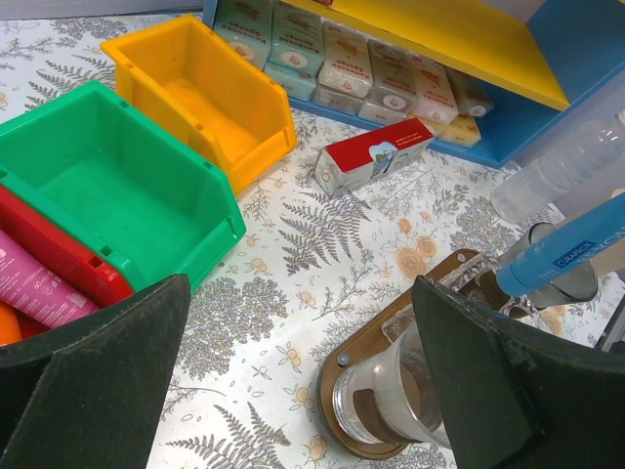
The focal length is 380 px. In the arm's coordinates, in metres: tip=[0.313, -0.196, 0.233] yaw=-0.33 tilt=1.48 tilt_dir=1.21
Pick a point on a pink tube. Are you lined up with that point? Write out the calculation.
Pink tube: pixel (31, 287)
Going straight down, the gripper lands at: (205, 394)
Gap right in the image ≈ -0.134 m
Gap up in the image ≈ 0.046 m
Image right, in the arm's axes = (cos(yaw), sin(yaw)) = (cos(-0.33), sin(-0.33)) = (0.946, -0.324)
Image up, in the arm's axes = (-sin(yaw), cos(yaw)) = (0.324, 0.946)
Move = gap right × image right + gap up × image up = -0.134 × (0.946, -0.324) + 0.046 × (0.324, 0.946) = (-0.112, 0.087) m
New position = tip + move = (0.313, -0.196) + (-0.112, 0.087) = (0.201, -0.109) m
Length of the move = √((-0.112)² + 0.087²) = 0.142 m
Lined up (within 0.02 m)? 0.142 ≥ 0.02, so no
